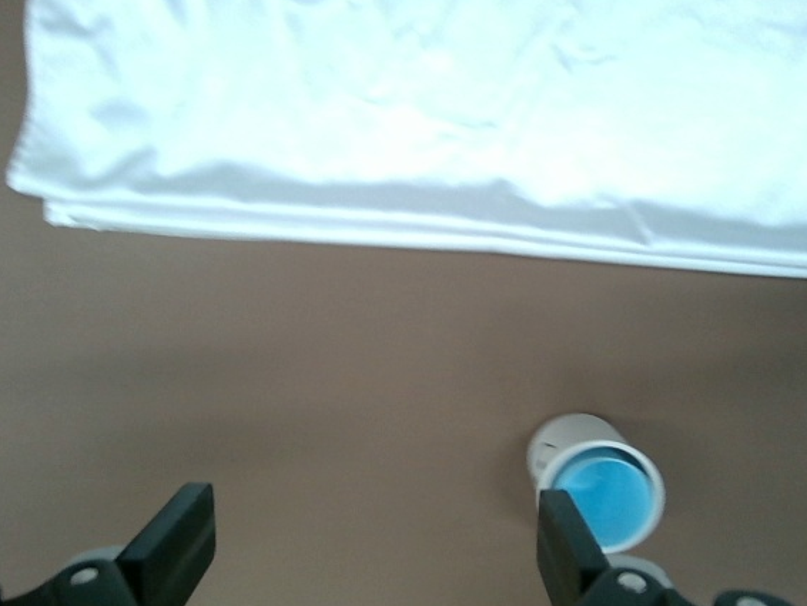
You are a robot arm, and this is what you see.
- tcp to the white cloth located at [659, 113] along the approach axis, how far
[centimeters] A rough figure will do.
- about 32 centimeters
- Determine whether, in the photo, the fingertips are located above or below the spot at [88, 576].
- above
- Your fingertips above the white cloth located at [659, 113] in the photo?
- no
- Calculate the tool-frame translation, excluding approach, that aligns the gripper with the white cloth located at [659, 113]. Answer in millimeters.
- right: 219 millimeters / up: 198 millimeters
